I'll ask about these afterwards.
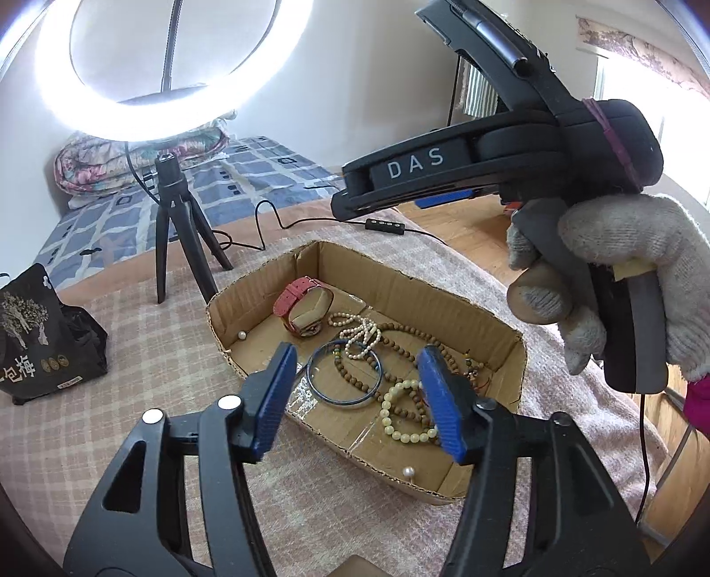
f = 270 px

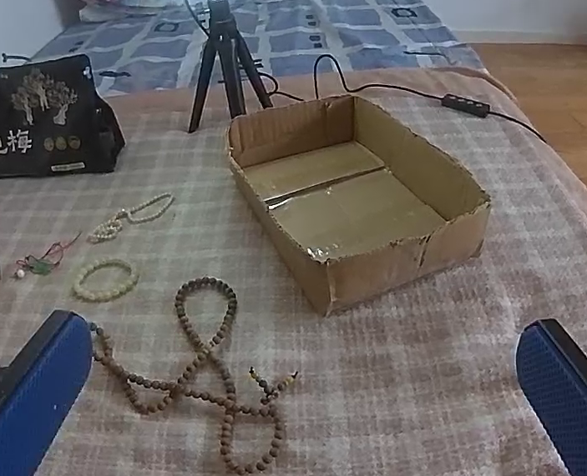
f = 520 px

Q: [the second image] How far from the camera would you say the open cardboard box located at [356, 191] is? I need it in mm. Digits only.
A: 540
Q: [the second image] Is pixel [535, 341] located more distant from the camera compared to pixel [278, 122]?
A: No
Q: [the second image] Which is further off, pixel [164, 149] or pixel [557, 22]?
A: pixel [557, 22]
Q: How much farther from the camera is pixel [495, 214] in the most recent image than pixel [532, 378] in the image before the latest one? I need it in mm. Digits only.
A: 243
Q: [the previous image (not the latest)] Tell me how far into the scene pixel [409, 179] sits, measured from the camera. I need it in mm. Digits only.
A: 97
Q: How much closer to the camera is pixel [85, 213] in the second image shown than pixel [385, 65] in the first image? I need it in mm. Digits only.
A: 864
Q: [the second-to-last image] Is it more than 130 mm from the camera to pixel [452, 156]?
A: No
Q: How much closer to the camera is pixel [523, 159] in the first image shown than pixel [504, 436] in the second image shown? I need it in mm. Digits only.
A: 243
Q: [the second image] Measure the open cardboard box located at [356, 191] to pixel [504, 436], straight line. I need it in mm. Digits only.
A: 306
